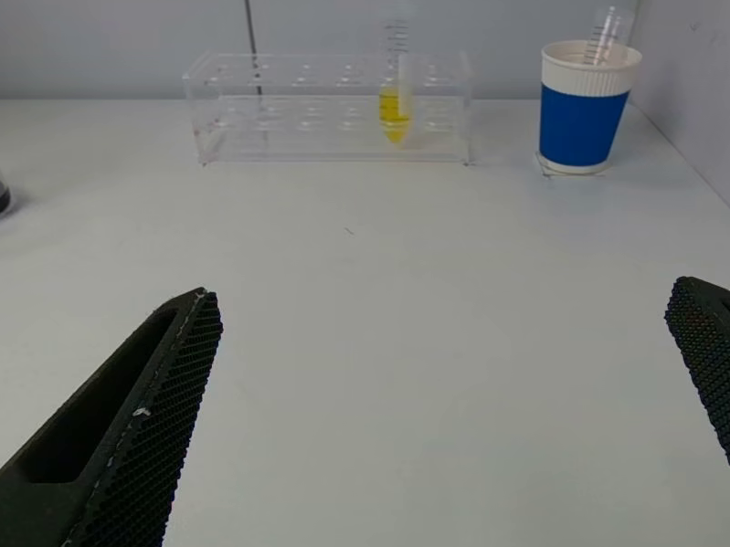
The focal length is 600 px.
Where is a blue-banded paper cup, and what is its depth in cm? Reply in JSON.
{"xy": [587, 89], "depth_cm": 45.0}
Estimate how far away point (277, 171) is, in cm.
50.8
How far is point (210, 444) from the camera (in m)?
0.276
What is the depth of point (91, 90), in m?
0.665
